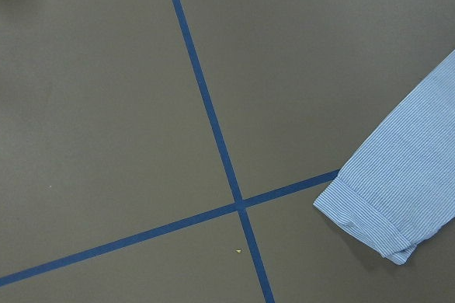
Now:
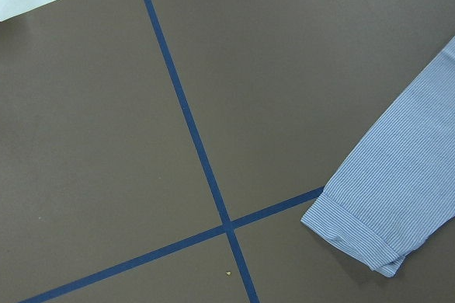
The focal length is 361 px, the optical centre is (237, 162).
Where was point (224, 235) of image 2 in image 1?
[236, 213]
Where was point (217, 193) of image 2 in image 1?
[230, 172]
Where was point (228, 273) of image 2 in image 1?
[238, 250]
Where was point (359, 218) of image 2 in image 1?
[373, 204]
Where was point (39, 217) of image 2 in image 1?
[50, 186]
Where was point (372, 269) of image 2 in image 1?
[383, 256]
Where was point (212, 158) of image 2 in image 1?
[226, 136]
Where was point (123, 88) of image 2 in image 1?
[138, 59]
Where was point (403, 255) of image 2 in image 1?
[415, 243]
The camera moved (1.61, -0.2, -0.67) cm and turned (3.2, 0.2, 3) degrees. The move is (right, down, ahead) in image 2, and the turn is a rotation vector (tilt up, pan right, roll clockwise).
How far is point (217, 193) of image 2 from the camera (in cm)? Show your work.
Match in image 1: (230, 172)
Lens distortion: small
With the camera's turn undone = (230, 172) rotated by (-3.2, -0.2, -3) degrees = (230, 193)
Shift in x = 230 - 217 = 13 px
Pixels from centre = 230 - 237 = -7 px
Depth = (focal length * move right - pixels from centre * move ahead) / shift = (361 * 1.61 - (-7) * (-0.67)) / 13 = (581.21 - 4.69) / 13 = 576.52 / 13 = 44.3 cm
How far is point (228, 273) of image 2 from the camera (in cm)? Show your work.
Match in image 1: (238, 250)
Lens distortion: small
With the camera's turn undone = (238, 250) rotated by (-3.2, -0.2, -3) degrees = (242, 272)
Shift in x = 242 - 228 = 14 px
Pixels from centre = 242 - 237 = 5 px
Depth = (focal length * move right - pixels from centre * move ahead) / shift = (361 * 1.61 - 5 * (-0.67)) / 14 = (581.21 - (-3.35)) / 14 = 584.56 / 14 = 41.8 cm
